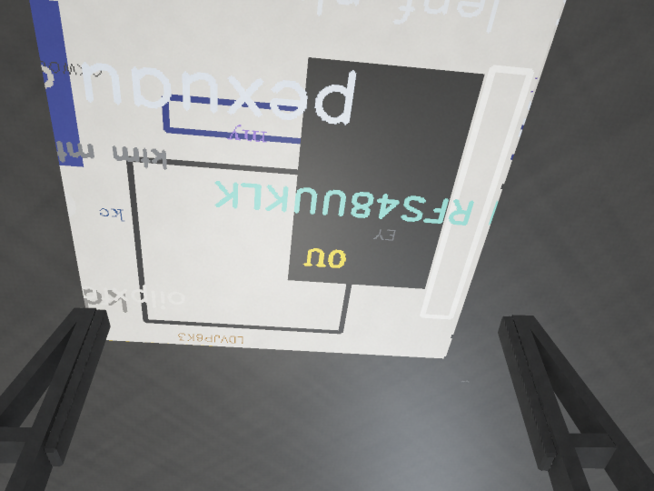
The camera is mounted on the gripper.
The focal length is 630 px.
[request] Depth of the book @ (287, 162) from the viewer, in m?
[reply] about 0.166m
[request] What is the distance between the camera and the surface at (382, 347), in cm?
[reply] about 21.2cm
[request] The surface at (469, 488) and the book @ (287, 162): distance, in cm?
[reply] about 19.7cm
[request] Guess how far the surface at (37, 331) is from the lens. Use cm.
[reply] about 21.8cm
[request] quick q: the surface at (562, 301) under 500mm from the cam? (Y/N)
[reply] Y
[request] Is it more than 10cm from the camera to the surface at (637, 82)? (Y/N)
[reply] Y
